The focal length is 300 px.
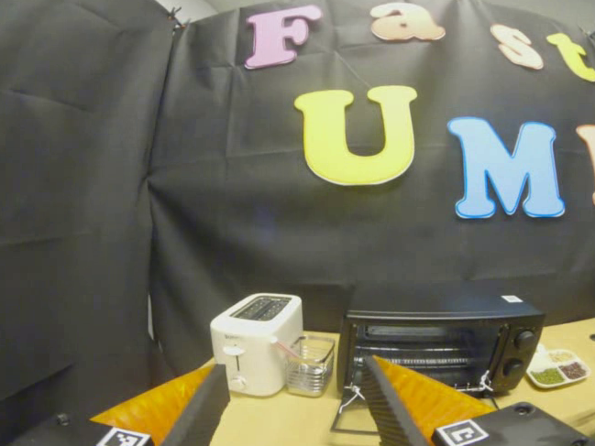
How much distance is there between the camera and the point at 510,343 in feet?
1.171

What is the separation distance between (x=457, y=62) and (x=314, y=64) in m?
0.486

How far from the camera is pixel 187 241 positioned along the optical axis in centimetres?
90.4

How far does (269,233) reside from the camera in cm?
85.8

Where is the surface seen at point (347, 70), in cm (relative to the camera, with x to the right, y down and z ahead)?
(16.8, -56.6, 82.6)

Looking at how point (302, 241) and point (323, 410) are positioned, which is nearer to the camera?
point (323, 410)

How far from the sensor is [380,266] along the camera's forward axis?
0.777 metres

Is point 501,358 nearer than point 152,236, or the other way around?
point 501,358

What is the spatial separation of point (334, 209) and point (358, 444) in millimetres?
653

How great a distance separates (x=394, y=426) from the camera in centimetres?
7.7

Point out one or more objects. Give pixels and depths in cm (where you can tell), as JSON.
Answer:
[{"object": "small clear container", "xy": [314, 364]}, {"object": "electric oven", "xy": [440, 339], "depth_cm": 56.5}, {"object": "white toaster", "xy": [258, 341], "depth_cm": 46.6}]

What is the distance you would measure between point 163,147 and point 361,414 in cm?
103.7

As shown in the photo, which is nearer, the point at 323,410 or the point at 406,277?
the point at 323,410

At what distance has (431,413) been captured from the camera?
0.078 metres

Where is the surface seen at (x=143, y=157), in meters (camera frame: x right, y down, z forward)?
(-0.502, -0.249, 0.848)

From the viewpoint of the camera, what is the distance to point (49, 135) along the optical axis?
1.716 ft

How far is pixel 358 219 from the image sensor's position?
795 mm

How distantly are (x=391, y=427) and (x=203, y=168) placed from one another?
3.032 feet
